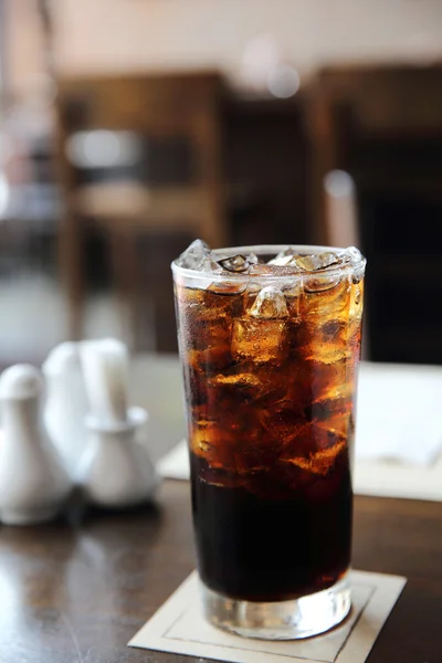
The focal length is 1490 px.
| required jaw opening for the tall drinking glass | 0.067 m |
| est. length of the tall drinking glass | 0.162 m |
